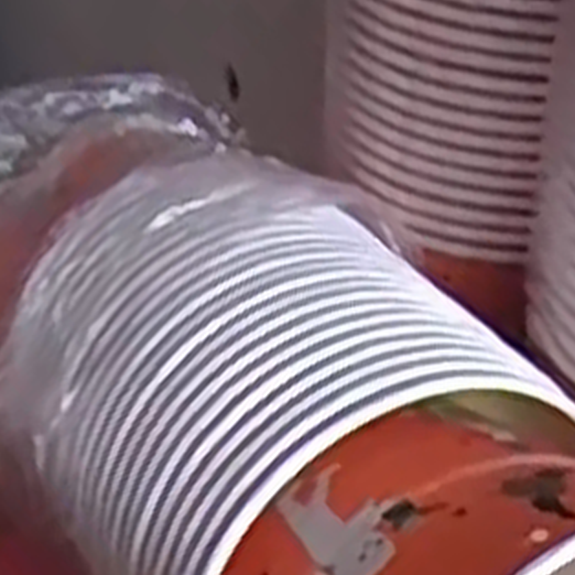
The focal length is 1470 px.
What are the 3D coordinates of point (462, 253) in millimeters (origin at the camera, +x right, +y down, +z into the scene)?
(71, -14, 595)

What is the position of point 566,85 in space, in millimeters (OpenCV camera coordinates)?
(97, -70, 517)

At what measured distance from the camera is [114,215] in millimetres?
558

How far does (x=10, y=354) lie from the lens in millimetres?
550

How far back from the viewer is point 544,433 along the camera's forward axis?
45.8cm

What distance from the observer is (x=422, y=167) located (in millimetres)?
602

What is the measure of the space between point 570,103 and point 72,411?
0.204 metres

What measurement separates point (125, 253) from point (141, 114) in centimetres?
14.7

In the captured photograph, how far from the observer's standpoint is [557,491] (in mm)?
402

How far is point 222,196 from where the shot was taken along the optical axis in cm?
53.3

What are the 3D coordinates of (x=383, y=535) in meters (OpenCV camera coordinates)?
(0.027, 0.069, 0.404)

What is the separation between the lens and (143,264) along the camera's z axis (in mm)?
525

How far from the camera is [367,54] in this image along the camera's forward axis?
0.599 metres

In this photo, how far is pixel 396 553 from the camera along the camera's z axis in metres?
0.400

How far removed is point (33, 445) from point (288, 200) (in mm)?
126
